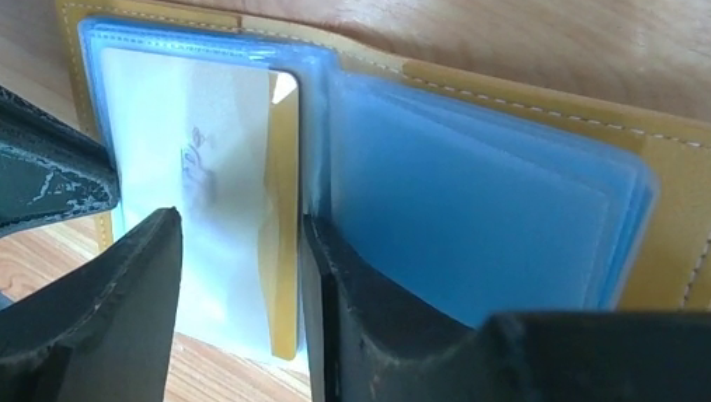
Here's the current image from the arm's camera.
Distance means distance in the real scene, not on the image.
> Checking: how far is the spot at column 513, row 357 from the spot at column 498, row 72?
9.3 cm.
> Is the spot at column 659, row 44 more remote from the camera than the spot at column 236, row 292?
No.
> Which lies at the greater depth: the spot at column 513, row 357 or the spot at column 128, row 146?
The spot at column 128, row 146.
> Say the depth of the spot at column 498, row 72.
12.0 cm.
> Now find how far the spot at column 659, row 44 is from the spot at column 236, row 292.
11.4 cm.
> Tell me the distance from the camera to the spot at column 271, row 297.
16.2 cm.
